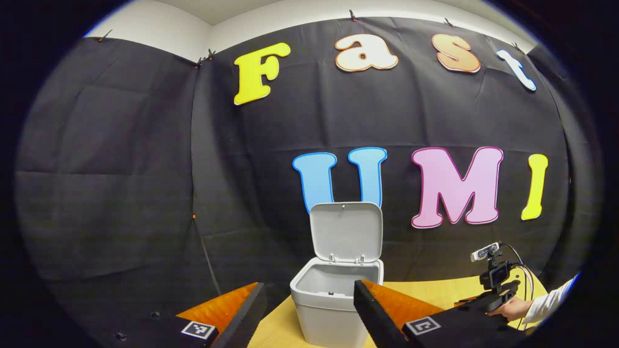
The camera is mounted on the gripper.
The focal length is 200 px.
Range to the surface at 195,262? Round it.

The camera is 66 cm from the surface at 195,262.

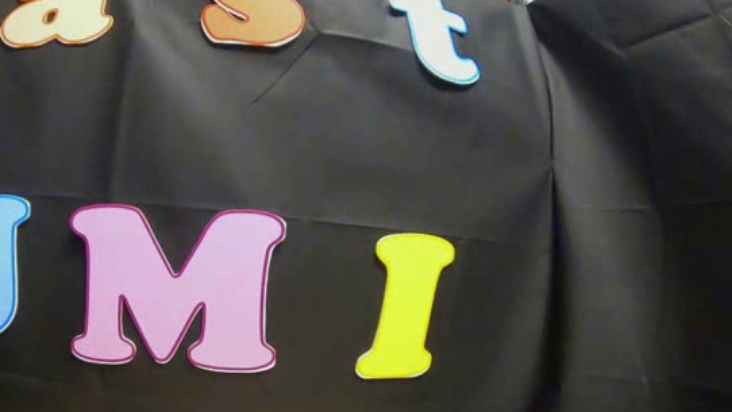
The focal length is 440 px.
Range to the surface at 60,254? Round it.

The camera is 58 cm from the surface at 60,254.

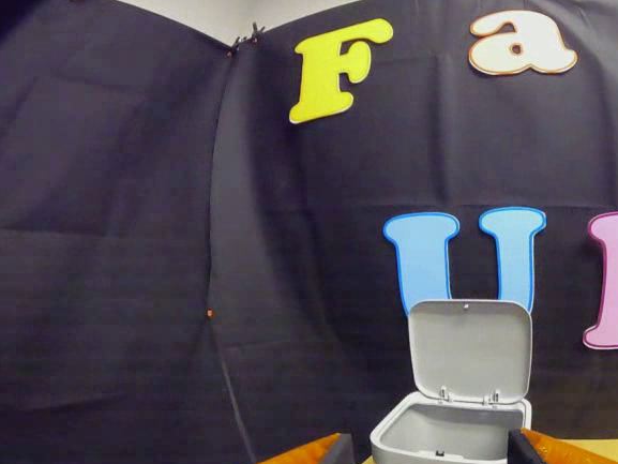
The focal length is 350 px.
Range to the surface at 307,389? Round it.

The camera is 87 cm from the surface at 307,389.

